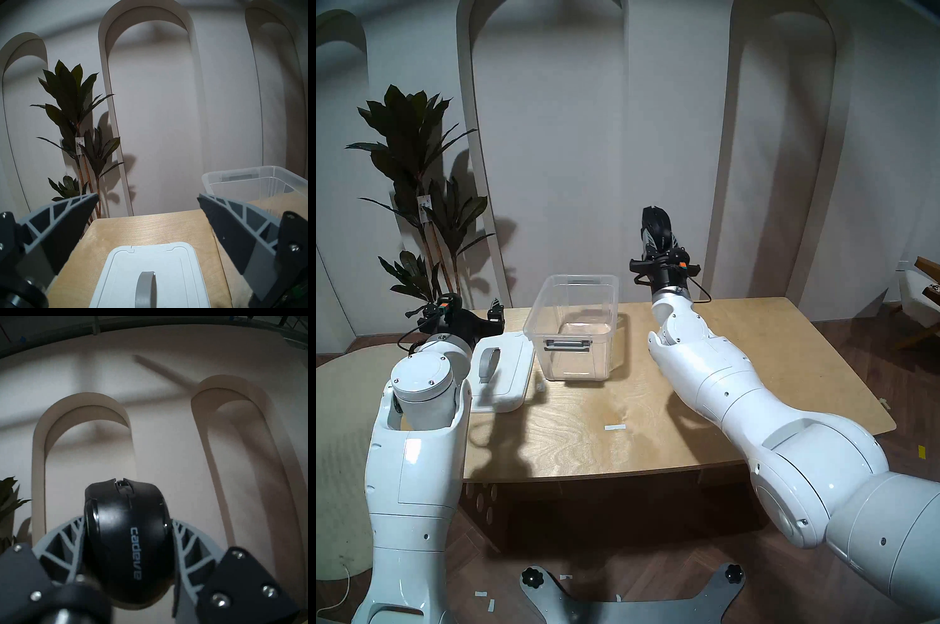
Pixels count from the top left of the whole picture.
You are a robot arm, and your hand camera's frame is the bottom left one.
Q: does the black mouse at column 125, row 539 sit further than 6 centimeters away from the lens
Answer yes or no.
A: yes
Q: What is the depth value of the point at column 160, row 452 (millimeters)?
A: around 1301 millimeters
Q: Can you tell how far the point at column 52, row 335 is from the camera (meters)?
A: around 1.533 meters
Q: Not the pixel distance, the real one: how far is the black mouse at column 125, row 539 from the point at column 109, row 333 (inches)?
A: around 87.3 inches
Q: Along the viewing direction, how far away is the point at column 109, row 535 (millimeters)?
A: around 89 millimeters
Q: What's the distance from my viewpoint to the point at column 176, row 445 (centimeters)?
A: around 132.6 centimeters
